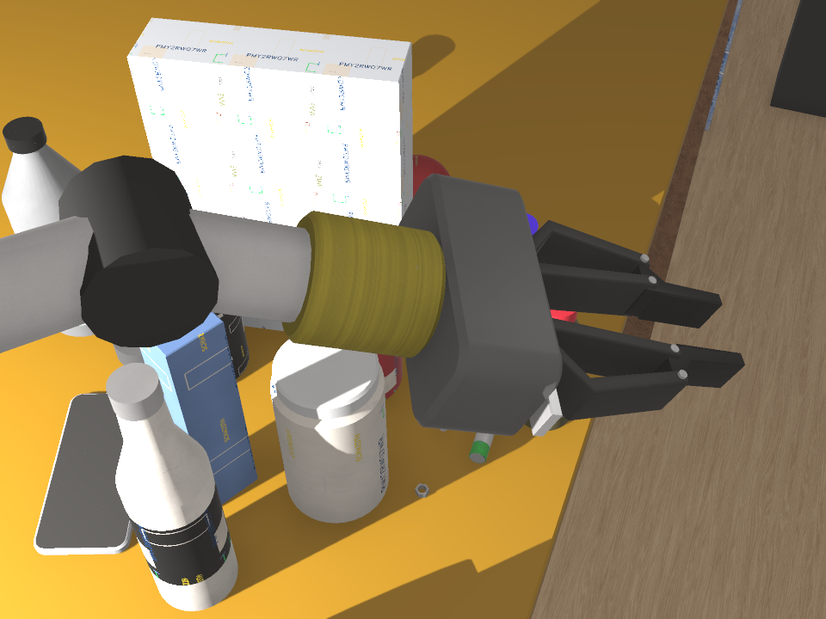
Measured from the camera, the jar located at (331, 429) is 68.8 centimeters away.
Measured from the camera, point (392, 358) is 82.8 centimeters away.
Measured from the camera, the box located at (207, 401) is 70.8 centimeters away.
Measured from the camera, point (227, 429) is 74.4 centimeters away.
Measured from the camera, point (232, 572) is 74.2 centimeters away.
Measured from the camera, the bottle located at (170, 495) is 63.2 centimeters away.
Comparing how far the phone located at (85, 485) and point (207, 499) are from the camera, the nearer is point (207, 499).
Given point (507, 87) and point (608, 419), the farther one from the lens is point (608, 419).
